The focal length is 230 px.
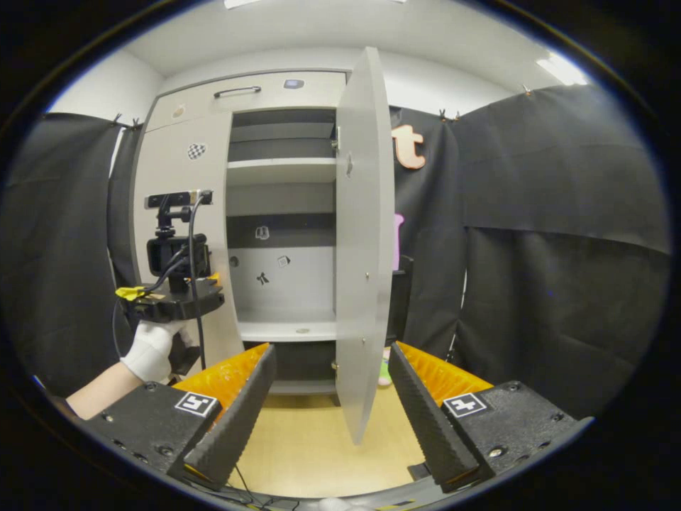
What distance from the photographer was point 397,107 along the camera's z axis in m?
1.016

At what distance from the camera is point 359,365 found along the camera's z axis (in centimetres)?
31.2

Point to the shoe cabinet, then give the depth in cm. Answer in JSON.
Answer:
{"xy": [245, 96], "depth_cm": 39.8}

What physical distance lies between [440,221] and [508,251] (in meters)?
0.391

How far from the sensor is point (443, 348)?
3.764 ft

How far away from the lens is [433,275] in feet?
3.574

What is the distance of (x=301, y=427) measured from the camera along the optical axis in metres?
0.511

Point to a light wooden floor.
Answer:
(308, 447)

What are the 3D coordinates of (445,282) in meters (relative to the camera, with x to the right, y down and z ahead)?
(0.555, 0.155, 1.101)

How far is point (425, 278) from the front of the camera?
108.7 cm

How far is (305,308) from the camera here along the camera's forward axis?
0.879m

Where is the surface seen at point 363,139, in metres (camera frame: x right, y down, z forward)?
(0.030, -0.163, 0.249)

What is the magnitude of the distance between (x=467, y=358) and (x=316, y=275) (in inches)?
39.06

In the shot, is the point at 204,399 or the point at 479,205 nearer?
the point at 204,399

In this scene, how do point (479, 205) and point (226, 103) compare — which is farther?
point (479, 205)

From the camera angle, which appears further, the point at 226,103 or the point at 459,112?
the point at 459,112

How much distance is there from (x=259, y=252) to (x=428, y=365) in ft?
2.621

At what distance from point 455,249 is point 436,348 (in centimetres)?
64.6

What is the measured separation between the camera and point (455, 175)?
3.474ft
